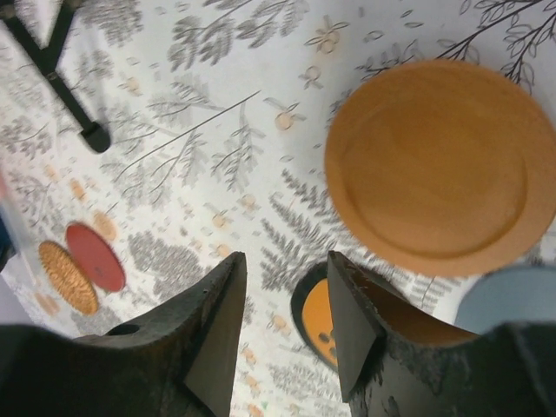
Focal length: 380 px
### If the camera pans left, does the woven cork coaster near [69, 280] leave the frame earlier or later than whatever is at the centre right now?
later

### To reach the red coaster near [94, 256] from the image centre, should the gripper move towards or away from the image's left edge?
towards

